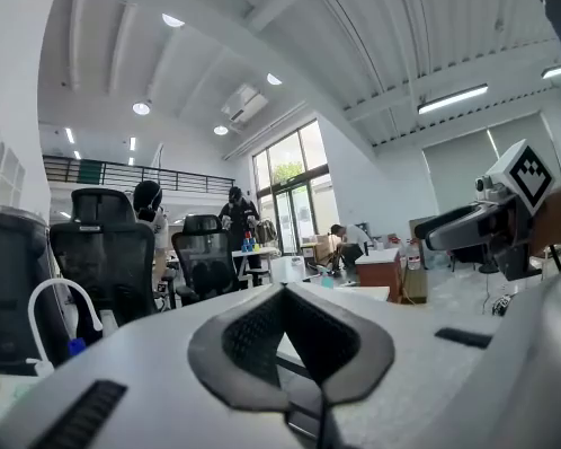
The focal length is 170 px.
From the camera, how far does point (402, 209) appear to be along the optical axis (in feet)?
11.572

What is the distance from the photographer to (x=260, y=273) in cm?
131.1

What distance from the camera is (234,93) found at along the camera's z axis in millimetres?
4245

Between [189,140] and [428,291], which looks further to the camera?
[189,140]

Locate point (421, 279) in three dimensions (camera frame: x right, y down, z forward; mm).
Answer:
(2320, 977, 2339)

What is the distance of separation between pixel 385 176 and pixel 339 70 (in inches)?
118.79

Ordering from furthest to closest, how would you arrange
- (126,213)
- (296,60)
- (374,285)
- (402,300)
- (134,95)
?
(134,95)
(402,300)
(374,285)
(296,60)
(126,213)

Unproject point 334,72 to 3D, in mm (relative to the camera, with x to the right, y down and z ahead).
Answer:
(636, -1739, 1466)

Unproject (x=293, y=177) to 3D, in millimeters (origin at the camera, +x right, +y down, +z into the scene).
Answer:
(458, -1636, 5788)

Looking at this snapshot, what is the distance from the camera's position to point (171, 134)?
17.853 ft

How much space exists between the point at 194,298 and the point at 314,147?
5348mm

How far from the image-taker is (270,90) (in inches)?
183.88

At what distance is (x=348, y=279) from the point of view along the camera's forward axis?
2709mm

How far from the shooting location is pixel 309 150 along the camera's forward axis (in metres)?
5.317

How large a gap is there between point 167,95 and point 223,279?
6625 millimetres

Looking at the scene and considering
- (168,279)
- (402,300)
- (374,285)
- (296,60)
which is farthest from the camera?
(402,300)

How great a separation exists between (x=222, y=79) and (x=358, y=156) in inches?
188.53

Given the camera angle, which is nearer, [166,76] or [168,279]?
[168,279]

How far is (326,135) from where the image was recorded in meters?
4.542

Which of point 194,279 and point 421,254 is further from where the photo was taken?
point 421,254

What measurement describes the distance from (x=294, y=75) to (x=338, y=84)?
0.802 metres

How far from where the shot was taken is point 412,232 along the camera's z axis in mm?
3382

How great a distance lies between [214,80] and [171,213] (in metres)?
5.096
